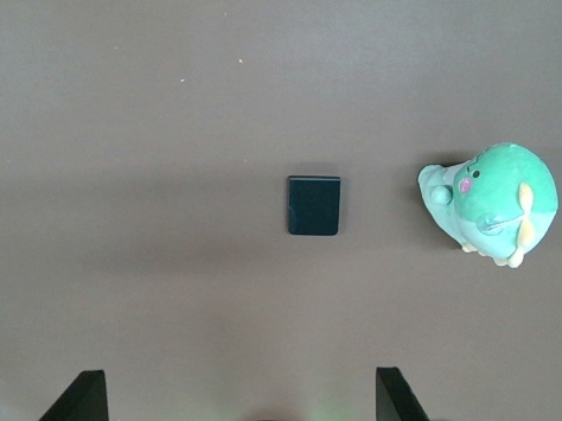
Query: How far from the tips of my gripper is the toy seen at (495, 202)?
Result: It's 39.8 cm.
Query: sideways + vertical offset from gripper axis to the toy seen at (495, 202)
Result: It's 24.4 cm right and 3.2 cm up in the gripper's frame.
